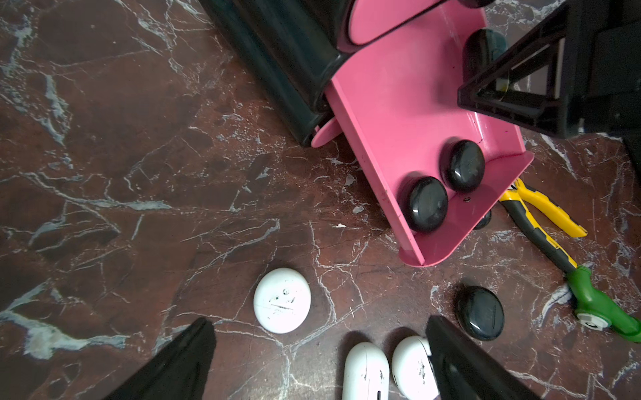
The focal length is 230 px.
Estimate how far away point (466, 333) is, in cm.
23.9
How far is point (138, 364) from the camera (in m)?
0.18
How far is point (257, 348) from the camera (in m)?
0.20
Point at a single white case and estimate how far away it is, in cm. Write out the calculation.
Location: (281, 300)
Edges: (253, 301), (310, 301)
Size in the image = 310 - 253 = 57 px
Physical size ~ 4.9 cm
Depth = focal length * physical size / size in the image = 230 * 4.9 / 57 = 19.8 cm
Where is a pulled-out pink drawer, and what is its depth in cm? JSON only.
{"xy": [399, 104], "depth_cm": 20.7}
